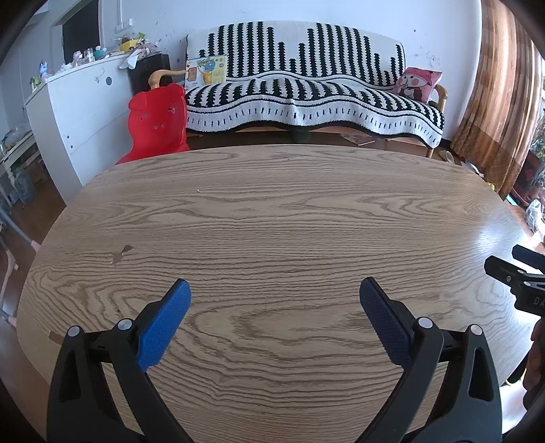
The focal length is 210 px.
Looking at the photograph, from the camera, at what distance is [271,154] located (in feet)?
1.35

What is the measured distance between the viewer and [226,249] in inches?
9.87

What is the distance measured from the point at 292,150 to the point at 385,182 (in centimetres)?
19.9

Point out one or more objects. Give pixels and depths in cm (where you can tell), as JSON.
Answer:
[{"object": "picture book", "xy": [206, 72], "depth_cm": 110.3}, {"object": "sofa", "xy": [306, 91], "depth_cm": 83.9}, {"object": "white cabinet", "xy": [77, 112]}, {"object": "small dark chip", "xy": [122, 254], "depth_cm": 24.2}, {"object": "wood-grain tabletop", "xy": [272, 218], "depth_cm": 28.6}, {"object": "pink cartoon cushion", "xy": [418, 84], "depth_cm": 82.1}]

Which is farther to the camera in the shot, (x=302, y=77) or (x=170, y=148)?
(x=302, y=77)

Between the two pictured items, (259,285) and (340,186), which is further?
(340,186)

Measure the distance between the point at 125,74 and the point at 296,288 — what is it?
177.7 centimetres

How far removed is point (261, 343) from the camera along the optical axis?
0.17 metres

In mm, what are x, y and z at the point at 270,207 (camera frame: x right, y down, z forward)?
(-3, -20, 301)

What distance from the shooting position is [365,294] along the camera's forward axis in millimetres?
97

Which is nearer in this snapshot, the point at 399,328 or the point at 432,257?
the point at 399,328

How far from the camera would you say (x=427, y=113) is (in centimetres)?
80.2

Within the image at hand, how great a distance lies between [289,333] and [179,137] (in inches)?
36.21

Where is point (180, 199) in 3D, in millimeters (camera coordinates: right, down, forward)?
(-149, -36, 321)

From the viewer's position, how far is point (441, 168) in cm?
40.4

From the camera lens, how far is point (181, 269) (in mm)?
230

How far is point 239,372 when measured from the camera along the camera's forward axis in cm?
15.2

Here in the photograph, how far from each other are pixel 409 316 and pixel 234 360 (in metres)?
0.16
